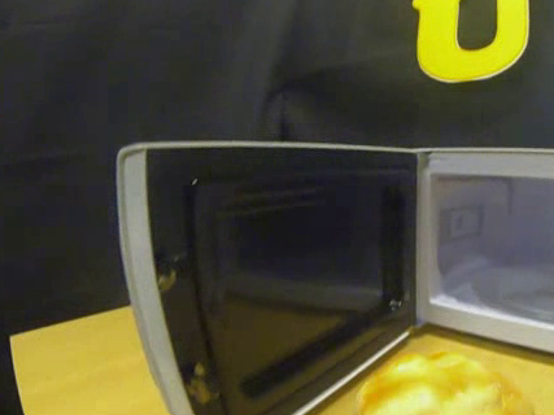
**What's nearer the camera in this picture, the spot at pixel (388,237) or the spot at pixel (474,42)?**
the spot at pixel (388,237)

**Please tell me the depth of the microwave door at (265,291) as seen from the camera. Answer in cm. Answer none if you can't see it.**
roughly 29.5cm

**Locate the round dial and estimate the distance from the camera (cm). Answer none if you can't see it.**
none

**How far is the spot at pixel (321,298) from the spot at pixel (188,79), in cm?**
roughly 88.6cm

